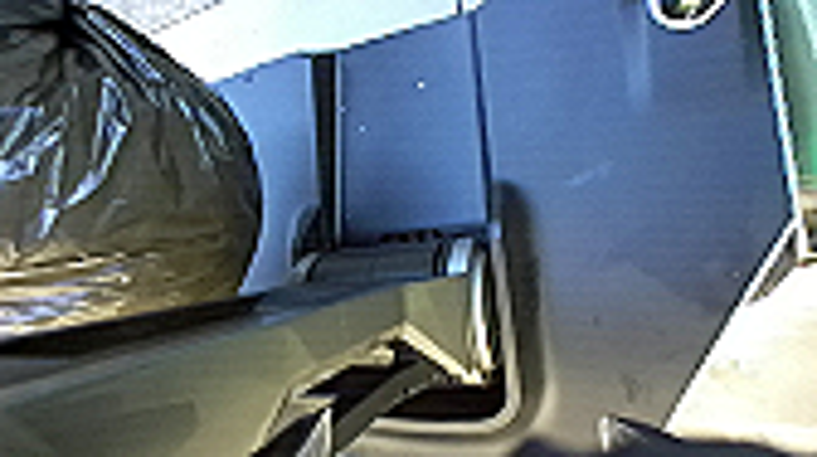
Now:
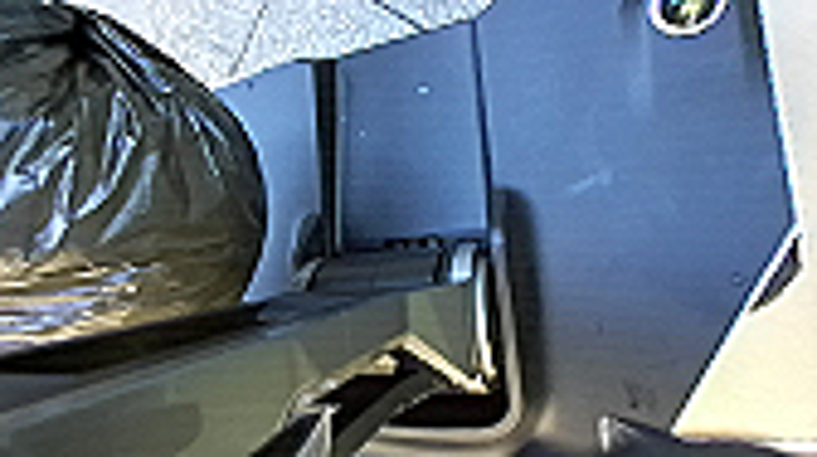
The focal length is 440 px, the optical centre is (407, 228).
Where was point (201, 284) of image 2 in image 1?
[197, 274]
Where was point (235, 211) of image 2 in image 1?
[230, 201]
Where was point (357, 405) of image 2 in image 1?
[353, 396]
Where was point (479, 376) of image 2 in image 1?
[474, 367]
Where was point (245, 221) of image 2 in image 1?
[240, 211]
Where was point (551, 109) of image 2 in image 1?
[550, 104]
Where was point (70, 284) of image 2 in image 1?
[64, 274]
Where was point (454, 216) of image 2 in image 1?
[453, 211]
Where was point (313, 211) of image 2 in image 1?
[313, 203]
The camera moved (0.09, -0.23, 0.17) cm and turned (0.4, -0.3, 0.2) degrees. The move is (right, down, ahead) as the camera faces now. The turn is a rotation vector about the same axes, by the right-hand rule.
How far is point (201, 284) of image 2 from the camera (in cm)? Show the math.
In image 1: (197, 274)
Lens distortion: small
Without the rotation = (197, 274) rotated by (-0.4, 0.3, -0.2) degrees = (200, 278)
Shift in y = 278 - 284 = -6 px, too small to triangulate
Depth ~ 29.4 cm
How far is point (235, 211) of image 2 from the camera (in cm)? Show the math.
In image 1: (230, 201)
Lens distortion: small
Without the rotation = (230, 201) rotated by (-0.4, 0.3, -0.2) degrees = (233, 205)
Shift in y = 205 - 211 = -6 px, too small to triangulate
Depth ~ 29.9 cm
